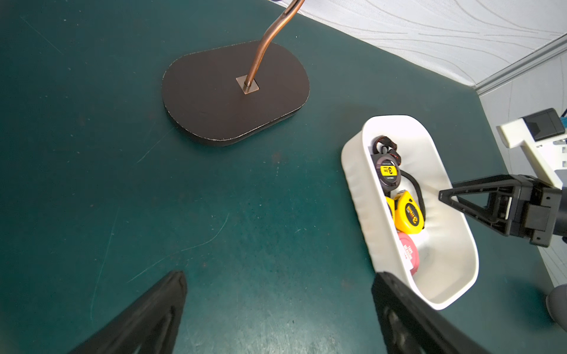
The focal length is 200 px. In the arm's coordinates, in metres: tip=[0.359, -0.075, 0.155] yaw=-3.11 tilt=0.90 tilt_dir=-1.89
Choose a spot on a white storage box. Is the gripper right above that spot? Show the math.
White storage box: at (447, 272)
Where the gripper would land: (229, 265)
Error right in the picture ≈ 0.312 m
Error up in the picture ≈ -0.015 m
Picture right, in the arm's axes = (cos(yaw), sin(yaw)) = (cos(-3.11), sin(-3.11)) = (-1.000, -0.032)
Picture up, in the arm's axes = (-sin(yaw), cos(yaw)) = (0.032, -1.000)
Move = error right × picture right + error up × picture up = 0.312 × (-1.000, -0.032) + (-0.015) × (0.032, -1.000) = (-0.312, 0.005) m
Goal = tip + move = (0.359, -0.075) + (-0.312, 0.005) = (0.047, -0.070) m
Distance to move = √((-0.312)² + 0.005²) = 0.312 m
Lined up (within 0.02 m)? 0.312 ≥ 0.02, so no
